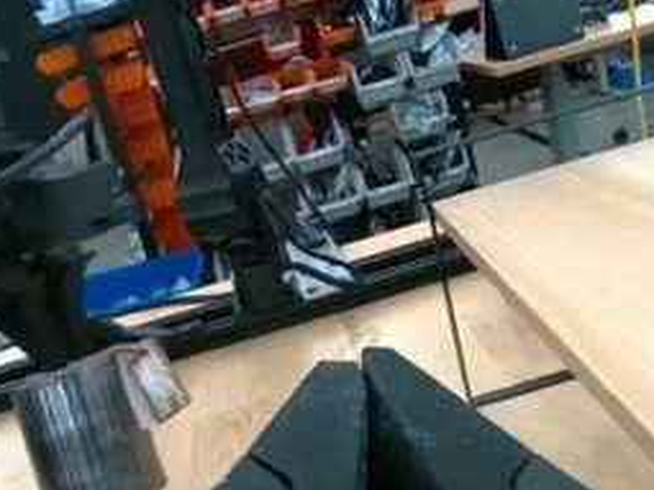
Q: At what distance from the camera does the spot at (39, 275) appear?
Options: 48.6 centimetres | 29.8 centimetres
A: 48.6 centimetres
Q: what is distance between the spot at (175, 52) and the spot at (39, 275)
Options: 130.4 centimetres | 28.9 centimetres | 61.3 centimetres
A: 28.9 centimetres
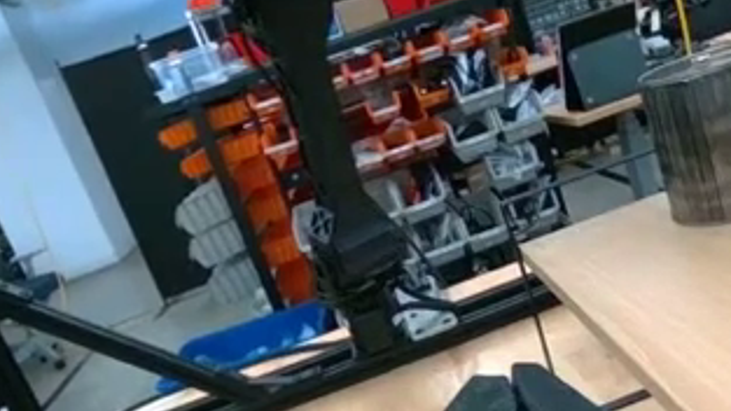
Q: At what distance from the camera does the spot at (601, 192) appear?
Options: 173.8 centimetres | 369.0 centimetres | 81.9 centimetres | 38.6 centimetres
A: 369.0 centimetres
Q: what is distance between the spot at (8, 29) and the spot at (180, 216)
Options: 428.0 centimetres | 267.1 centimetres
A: 267.1 centimetres
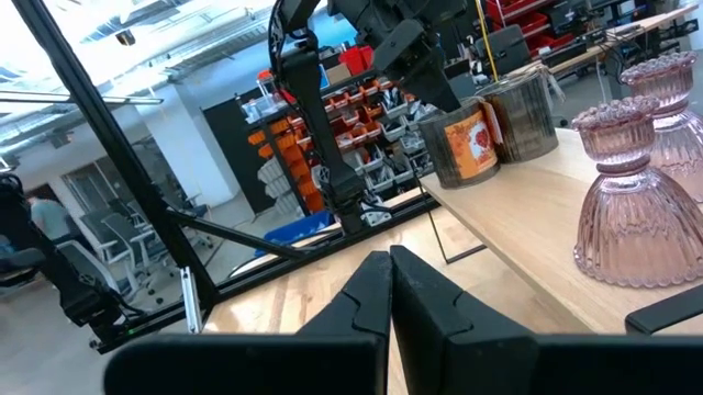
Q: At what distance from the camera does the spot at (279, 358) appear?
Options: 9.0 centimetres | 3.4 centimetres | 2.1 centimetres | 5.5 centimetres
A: 3.4 centimetres
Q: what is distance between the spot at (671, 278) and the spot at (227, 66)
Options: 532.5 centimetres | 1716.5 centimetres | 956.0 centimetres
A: 532.5 centimetres
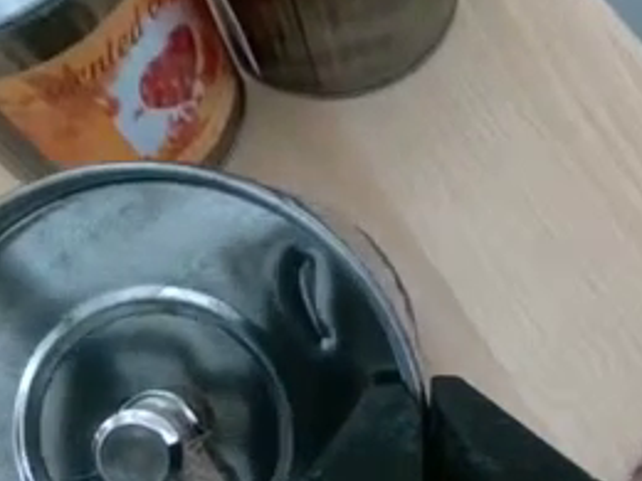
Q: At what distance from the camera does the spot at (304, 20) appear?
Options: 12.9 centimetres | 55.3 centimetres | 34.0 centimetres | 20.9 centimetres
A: 20.9 centimetres
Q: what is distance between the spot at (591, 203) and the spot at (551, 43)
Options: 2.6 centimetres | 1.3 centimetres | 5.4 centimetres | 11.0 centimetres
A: 5.4 centimetres
